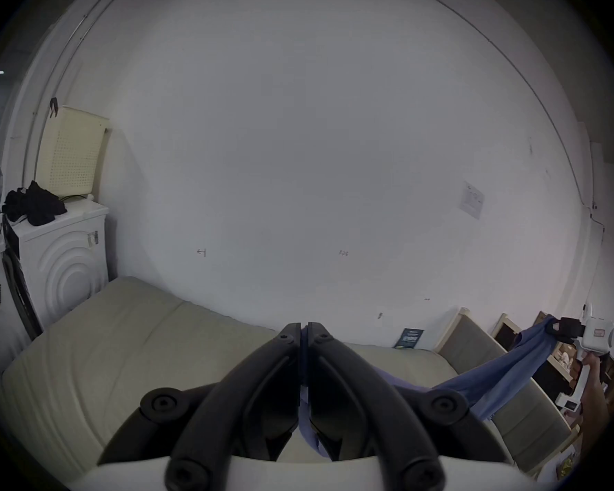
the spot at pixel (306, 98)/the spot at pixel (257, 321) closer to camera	the spot at pixel (306, 98)
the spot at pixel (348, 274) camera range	90.6 cm
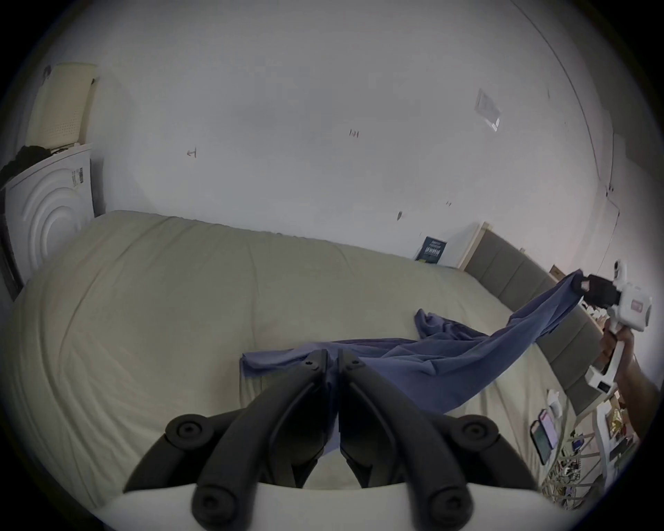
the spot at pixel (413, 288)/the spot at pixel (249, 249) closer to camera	the spot at pixel (249, 249)
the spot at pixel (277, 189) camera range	74.6 cm
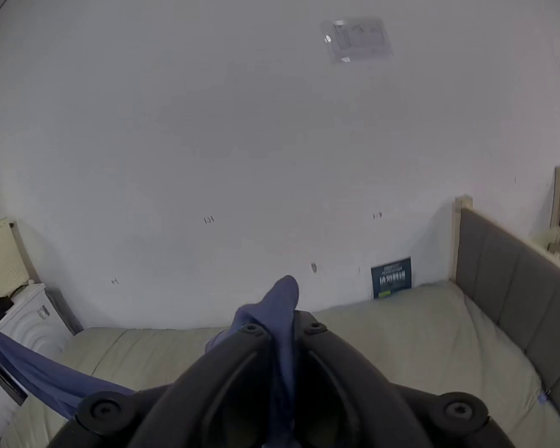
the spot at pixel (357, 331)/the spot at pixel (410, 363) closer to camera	the spot at pixel (410, 363)
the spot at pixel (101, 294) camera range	106.6 cm
